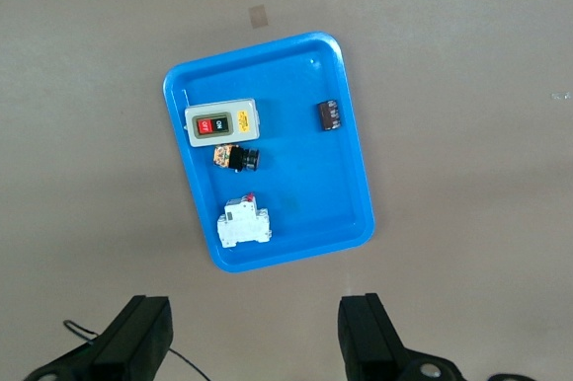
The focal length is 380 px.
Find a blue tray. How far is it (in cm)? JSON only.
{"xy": [308, 181], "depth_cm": 61.3}
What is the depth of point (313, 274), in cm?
64.7
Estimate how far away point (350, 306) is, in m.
0.175
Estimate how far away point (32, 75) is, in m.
0.579
